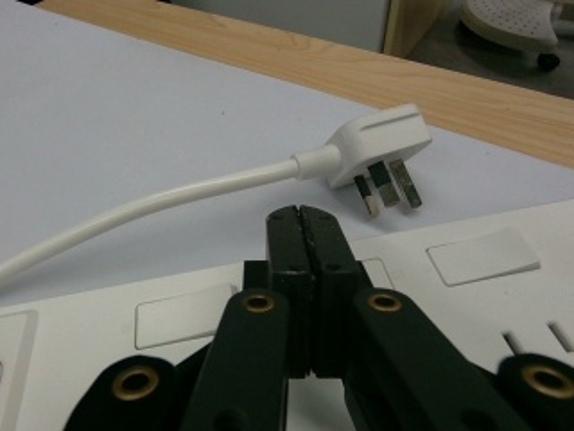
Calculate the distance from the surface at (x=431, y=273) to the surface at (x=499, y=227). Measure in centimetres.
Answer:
3.1cm
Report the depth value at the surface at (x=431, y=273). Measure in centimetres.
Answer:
11.5cm
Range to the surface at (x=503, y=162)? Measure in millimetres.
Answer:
182mm
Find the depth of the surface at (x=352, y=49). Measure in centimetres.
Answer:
29.9cm
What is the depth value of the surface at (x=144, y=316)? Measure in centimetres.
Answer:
10.7cm
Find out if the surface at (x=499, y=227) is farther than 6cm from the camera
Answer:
yes
